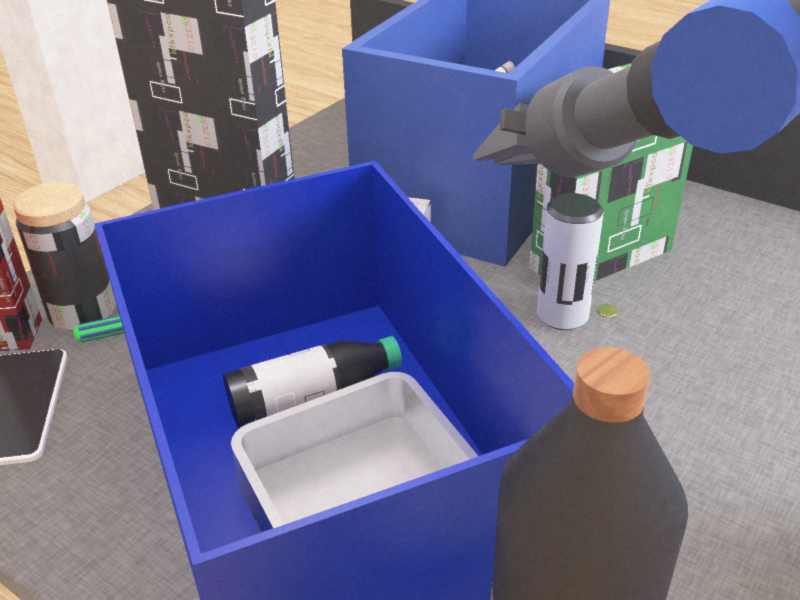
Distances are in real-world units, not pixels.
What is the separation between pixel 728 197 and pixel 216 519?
74.7 cm

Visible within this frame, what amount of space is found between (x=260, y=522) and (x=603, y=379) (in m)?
0.391

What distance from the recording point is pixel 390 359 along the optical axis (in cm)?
79.5

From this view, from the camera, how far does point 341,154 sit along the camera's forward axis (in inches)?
47.11

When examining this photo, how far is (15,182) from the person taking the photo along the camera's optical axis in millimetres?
2720

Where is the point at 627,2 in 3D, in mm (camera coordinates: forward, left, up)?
(3977, -1050, 1373)

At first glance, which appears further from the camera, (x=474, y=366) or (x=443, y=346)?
(x=443, y=346)

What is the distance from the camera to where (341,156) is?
1.192 meters

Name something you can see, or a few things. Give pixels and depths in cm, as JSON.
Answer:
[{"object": "bottle", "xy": [305, 376], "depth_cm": 76.0}]

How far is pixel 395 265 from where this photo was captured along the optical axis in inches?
32.47

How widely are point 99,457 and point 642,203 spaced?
0.595m

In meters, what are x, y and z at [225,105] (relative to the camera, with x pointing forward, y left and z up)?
(0.914, 0.185, 0.206)

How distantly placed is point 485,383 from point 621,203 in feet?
1.019

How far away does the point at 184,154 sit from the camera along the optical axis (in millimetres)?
985

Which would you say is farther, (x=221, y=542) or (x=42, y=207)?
(x=42, y=207)

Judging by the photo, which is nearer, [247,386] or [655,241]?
[247,386]

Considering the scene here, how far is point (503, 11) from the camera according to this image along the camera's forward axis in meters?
1.112

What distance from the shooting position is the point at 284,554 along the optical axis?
482mm
